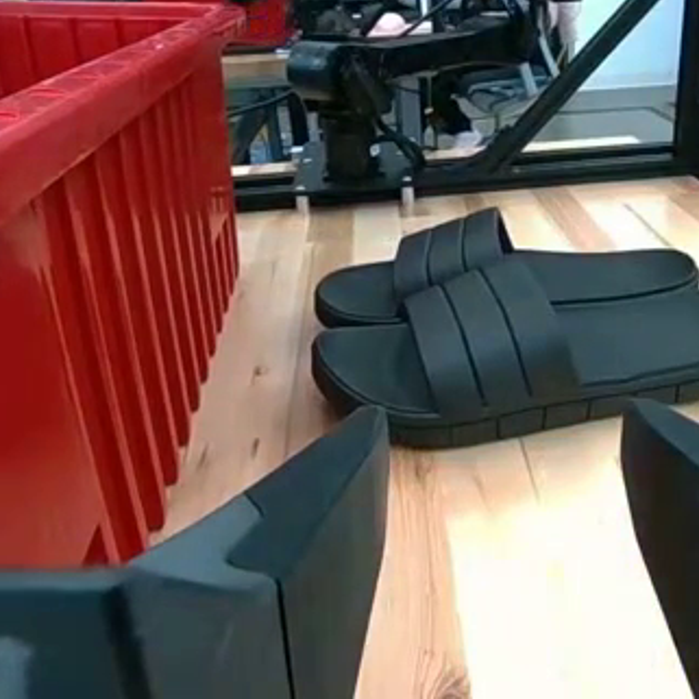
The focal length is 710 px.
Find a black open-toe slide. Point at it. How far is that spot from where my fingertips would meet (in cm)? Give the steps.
Where the fingertips would meet: at (513, 437), depth ≈ 11.0 cm
Black open-toe slide: at (501, 364), depth ≈ 36.2 cm
Ahead = object depth − fingertip depth = 36.2 − 11.0 = 25.2 cm
Right of the fingertips ≈ 1.7 cm
Down from the fingertips ≈ 0.7 cm
Straight-line distance = √(ahead² + right² + down²) = √(25.2² + 1.7² + 0.7²) = 25.3 cm
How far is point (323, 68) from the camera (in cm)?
66.3
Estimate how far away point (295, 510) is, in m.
0.070
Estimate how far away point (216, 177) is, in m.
0.475
